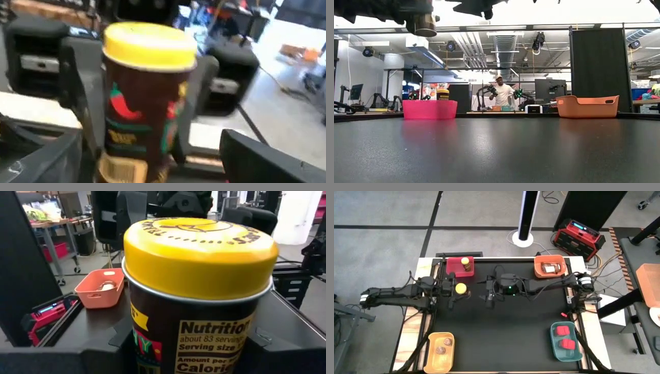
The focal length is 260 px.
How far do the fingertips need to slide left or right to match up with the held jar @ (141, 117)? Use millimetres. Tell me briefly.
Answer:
Probably 6 mm to the left.
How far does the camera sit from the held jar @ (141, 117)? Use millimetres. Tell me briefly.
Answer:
Roughly 127 mm from the viewpoint.
